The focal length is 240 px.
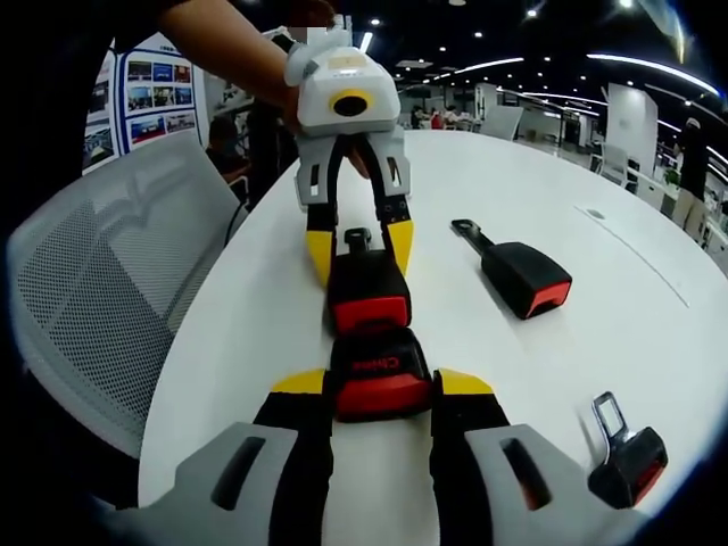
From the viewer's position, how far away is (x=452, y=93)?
4.722m

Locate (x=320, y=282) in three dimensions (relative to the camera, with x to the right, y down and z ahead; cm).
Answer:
(-4.6, 1.4, 21.0)

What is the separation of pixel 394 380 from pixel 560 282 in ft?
0.456

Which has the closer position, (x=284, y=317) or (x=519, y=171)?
(x=284, y=317)

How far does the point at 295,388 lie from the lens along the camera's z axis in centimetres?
8.5

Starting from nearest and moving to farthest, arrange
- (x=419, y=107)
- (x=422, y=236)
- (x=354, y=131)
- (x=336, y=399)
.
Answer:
(x=336, y=399) < (x=354, y=131) < (x=422, y=236) < (x=419, y=107)

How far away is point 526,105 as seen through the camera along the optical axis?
3951mm

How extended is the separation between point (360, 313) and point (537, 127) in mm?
6415

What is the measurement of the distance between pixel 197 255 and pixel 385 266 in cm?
31.7

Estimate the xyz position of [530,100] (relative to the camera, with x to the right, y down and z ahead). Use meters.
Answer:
(3.870, -4.036, 3.809)

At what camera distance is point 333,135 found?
0.176 meters

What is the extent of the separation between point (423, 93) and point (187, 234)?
253.50 inches

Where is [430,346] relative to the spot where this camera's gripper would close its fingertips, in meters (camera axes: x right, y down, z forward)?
(0.034, -0.010, 0.021)

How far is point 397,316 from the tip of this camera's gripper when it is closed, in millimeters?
38

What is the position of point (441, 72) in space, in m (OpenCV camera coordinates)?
(1.771, -4.889, 4.384)

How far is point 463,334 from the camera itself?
0.151m

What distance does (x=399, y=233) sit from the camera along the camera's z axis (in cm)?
18.9

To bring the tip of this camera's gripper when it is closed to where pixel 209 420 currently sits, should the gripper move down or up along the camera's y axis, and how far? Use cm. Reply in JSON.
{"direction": "down", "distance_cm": 3.5}

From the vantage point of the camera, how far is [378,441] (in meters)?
0.099

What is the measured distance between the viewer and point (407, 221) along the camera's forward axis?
189 mm

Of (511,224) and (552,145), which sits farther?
(552,145)

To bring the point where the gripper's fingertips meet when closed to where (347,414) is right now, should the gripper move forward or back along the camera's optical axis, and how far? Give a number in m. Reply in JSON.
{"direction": "back", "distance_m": 0.026}

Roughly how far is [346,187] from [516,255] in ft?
1.136

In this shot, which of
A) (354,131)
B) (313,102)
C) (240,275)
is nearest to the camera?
(313,102)

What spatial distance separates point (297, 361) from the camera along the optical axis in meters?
0.143

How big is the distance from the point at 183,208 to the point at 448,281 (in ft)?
1.283

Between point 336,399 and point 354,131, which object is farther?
point 354,131
